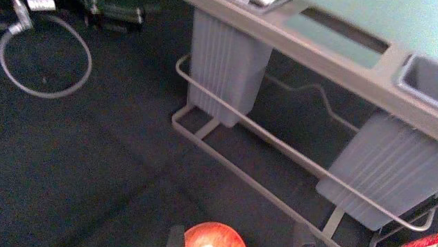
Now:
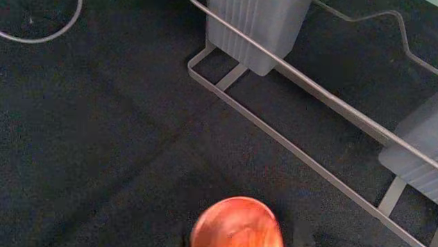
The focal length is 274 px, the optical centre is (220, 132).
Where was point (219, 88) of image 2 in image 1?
[197, 137]
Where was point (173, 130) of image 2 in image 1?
[158, 169]
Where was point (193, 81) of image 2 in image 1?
[176, 131]
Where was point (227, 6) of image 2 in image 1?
[204, 77]
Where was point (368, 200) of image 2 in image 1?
[315, 225]
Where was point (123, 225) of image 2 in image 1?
[114, 245]
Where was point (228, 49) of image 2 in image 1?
[204, 108]
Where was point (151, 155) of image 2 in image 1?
[140, 188]
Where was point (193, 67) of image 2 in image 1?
[176, 120]
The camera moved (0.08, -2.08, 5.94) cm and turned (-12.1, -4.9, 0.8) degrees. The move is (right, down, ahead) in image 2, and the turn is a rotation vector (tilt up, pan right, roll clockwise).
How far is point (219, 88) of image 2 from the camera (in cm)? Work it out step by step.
Match in image 1: (197, 137)
Lens distortion: small
With the camera's turn undone = (197, 137) rotated by (12.1, 4.9, -0.8) degrees = (220, 79)
Parallax in y = 79 - 88 = -9 px, too small to triangulate
Estimated depth ≈ 24.8 cm
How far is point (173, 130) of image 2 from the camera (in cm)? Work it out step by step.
Match in image 1: (158, 169)
Lens distortion: small
With the camera's turn undone = (158, 169) rotated by (12.1, 4.9, -0.8) degrees = (183, 111)
Parallax in y = 111 - 130 = -19 px
Pixels from centre = 111 - 132 = -21 px
Depth = (focal length * move down - pixels from centre * move ahead) / parallax = (274 * (-2.08) - (-21) * 5.94) / (-19) = (-569.92 - (-124.74)) / (-19) = -445.18 / (-19) = 23.4 cm
